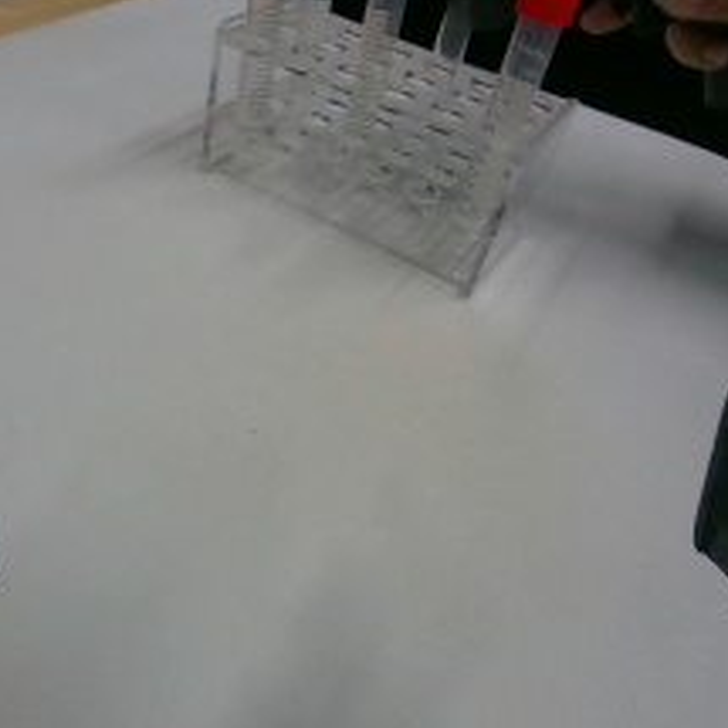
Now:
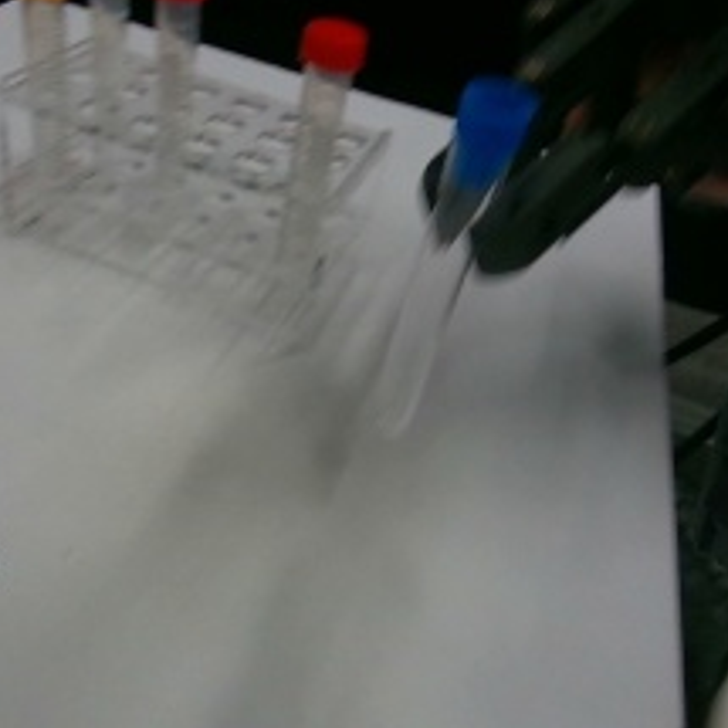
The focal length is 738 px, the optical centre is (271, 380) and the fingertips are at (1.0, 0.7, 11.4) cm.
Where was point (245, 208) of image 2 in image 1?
[431, 158]
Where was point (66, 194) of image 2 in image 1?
[261, 136]
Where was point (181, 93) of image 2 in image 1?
[380, 51]
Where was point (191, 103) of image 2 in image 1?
[389, 60]
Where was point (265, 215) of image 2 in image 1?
[450, 165]
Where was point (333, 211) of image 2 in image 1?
[518, 165]
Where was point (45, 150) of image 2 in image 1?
[249, 93]
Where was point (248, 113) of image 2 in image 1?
[443, 75]
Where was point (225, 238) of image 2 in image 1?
[407, 185]
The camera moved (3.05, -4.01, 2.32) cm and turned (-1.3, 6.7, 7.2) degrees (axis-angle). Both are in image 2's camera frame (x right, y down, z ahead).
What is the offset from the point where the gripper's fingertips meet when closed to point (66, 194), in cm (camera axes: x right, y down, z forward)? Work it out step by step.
Match in image 1: (261, 136)
Lens distortion: small
Without the rotation = (261, 136) rotated by (1.3, -6.7, -7.2) degrees = (142, 123)
Parallax in x = 142 - 66 = 76 px
Pixels from centre = 142 - 271 = -129 px
Depth = (focal length * move right - pixels from centre * move ahead) / parallax = (738 * 3.05 - (-129) * 2.32) / 76 = (2250.9 - (-299.28)) / 76 = 2550.18 / 76 = 33.6 cm
Right of the camera = (x - centre x) * depth / focal length = (66 - 271) * 33.6 / 738 = -9.3 cm
Down from the camera = (y - centre y) * depth / focal length = (194 - 380) * 33.6 / 738 = -8.5 cm
From the fingertips = (right, down, depth) - fingertips = (-9.3, -8.5, 33.6) - (1.0, 0.7, 11.4) = (-10.3, -9.2, 22.2) cm
Between the fingers? no
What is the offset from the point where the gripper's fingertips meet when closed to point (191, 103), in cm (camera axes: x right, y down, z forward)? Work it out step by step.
Match in image 1: (389, 60)
Lens distortion: small
Without the rotation = (389, 60) rotated by (1.3, -6.7, -7.2) degrees = (261, 36)
Parallax in x = 261 - 191 = 70 px
Pixels from centre = 261 - 271 = -10 px
Depth = (focal length * move right - pixels from centre * move ahead) / parallax = (738 * 3.05 - (-10) * 2.32) / 70 = (2250.9 - (-23.2)) / 70 = 2274.1 / 70 = 32.5 cm
Right of the camera = (x - centre x) * depth / focal length = (191 - 271) * 32.5 / 738 = -3.5 cm
Down from the camera = (y - centre y) * depth / focal length = (103 - 380) * 32.5 / 738 = -12.2 cm
From the fingertips = (right, down, depth) - fingertips = (-3.5, -12.2, 32.5) - (1.0, 0.7, 11.4) = (-4.5, -12.9, 21.1) cm
Between the fingers? no
